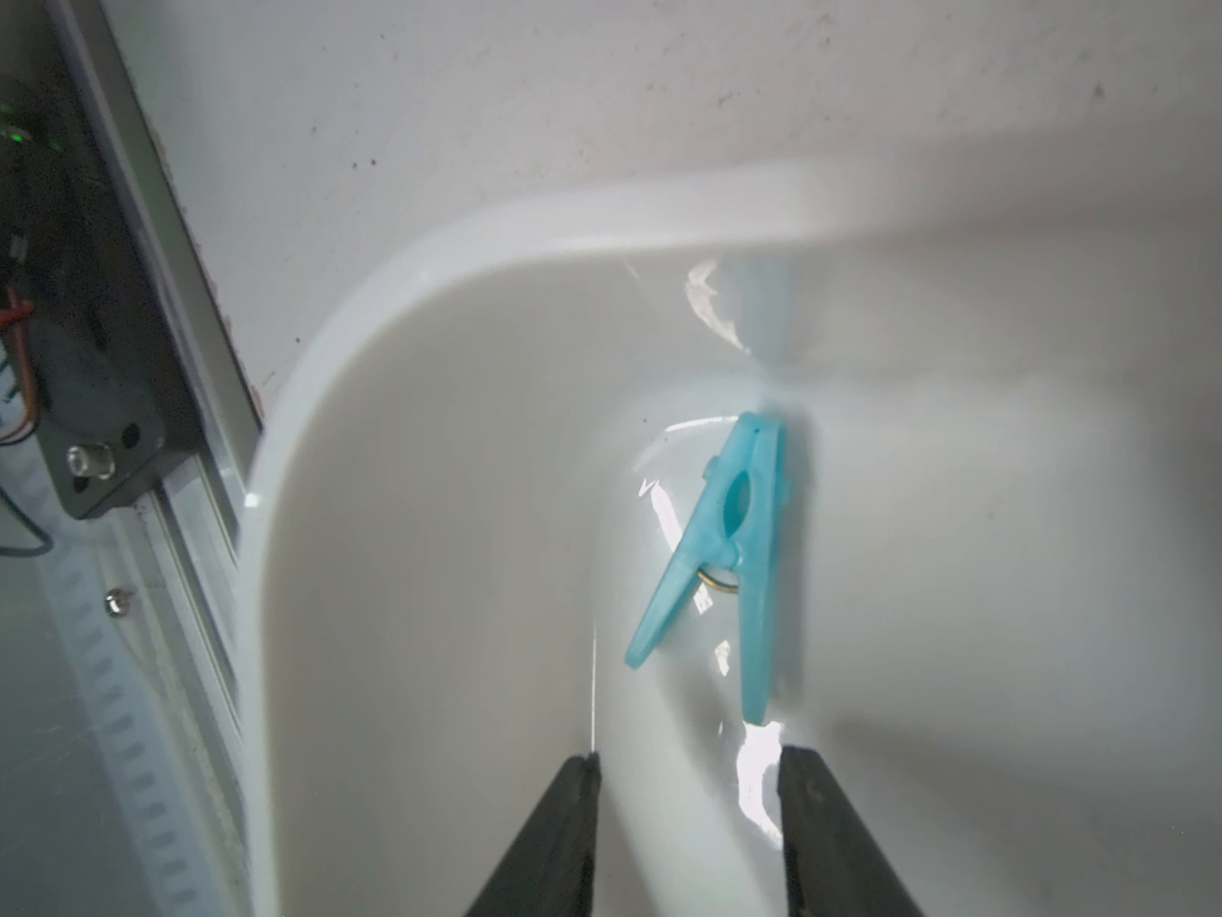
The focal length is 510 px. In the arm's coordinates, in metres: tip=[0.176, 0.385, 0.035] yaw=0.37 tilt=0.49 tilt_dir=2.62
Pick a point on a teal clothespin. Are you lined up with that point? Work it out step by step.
Teal clothespin: at (727, 556)
Going straight down, the gripper lands at: (693, 715)
Offset right in the picture: about 0.008 m
Offset up in the picture: about 0.035 m
Picture right, in the arm's axes = (cos(yaw), sin(yaw)) = (cos(0.37), sin(0.37)) = (0.932, 0.362)
Picture up, in the arm's axes = (-sin(yaw), cos(yaw)) = (-0.362, 0.932)
Move = offset right * picture right + offset up * picture up = 0.008 * (0.932, 0.362) + 0.035 * (-0.362, 0.932) = (-0.005, 0.036) m
New position = tip + move = (0.176, 0.385) + (-0.005, 0.036) = (0.171, 0.421) m
Length of the move = sqrt((-0.005)^2 + 0.036^2) = 0.036 m
Lined up (within 0.02 m)? 0.036 >= 0.02, so no
